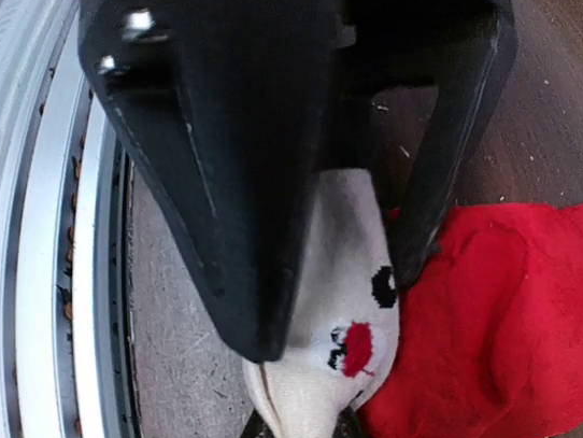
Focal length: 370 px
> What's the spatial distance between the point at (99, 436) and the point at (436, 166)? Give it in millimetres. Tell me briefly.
It's about 132 mm.
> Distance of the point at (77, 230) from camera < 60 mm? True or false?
false
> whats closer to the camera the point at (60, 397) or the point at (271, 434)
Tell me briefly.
Pretty sure it's the point at (271, 434).
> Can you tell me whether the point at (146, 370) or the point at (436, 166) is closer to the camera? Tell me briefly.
the point at (436, 166)
